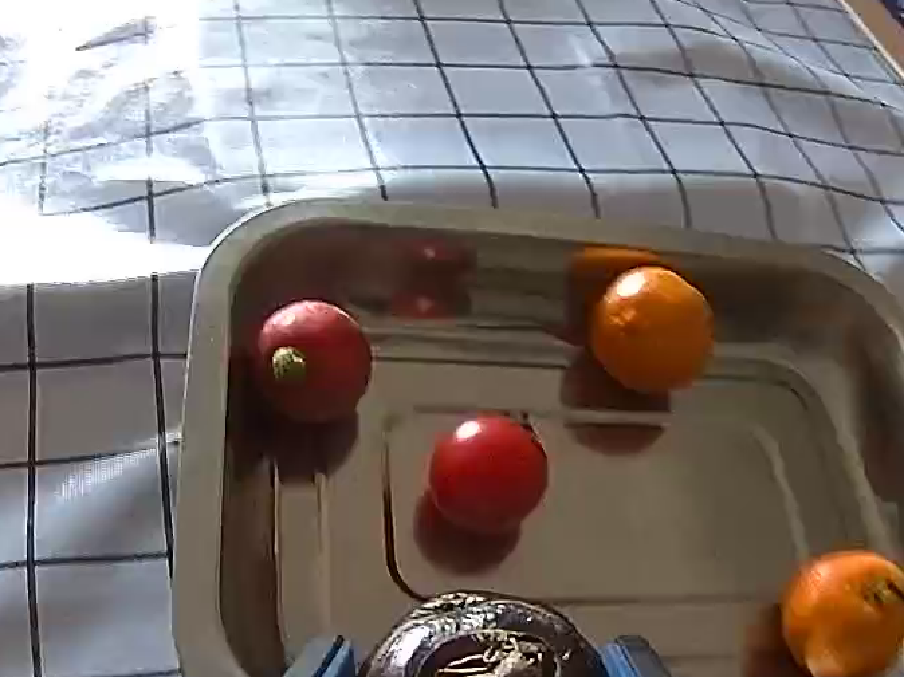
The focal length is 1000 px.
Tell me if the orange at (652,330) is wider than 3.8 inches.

No.

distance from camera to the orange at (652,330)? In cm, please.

About 31.4 centimeters.

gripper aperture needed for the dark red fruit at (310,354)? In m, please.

I'd say 0.033 meters.

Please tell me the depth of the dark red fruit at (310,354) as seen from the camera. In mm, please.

About 277 millimeters from the camera.

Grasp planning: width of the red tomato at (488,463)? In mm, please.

Around 33 millimeters across.

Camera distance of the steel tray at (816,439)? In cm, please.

It's 34.2 centimeters away.

